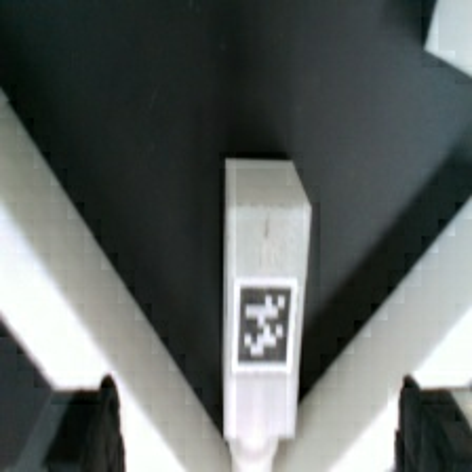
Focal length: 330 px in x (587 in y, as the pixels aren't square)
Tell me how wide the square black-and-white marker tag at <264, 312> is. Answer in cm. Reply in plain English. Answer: The square black-and-white marker tag at <264, 312> is approximately 2.1 cm in width.
